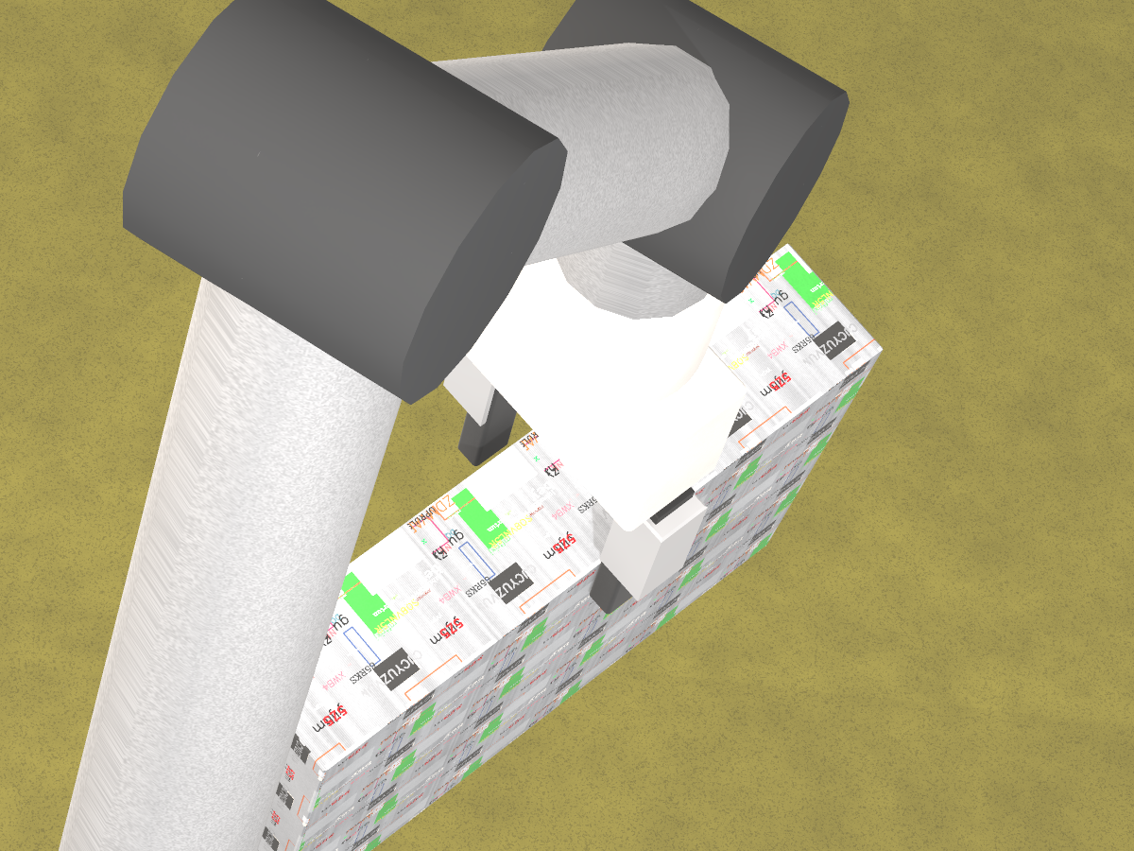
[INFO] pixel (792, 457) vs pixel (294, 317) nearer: pixel (294, 317)
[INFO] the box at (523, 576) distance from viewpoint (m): 1.33
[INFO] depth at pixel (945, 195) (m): 3.31
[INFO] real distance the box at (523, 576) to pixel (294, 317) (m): 0.47
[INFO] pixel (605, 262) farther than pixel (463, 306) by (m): 0.26
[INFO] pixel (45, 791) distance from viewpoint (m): 2.68
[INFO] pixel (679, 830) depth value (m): 2.79
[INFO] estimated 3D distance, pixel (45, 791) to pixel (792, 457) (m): 1.35
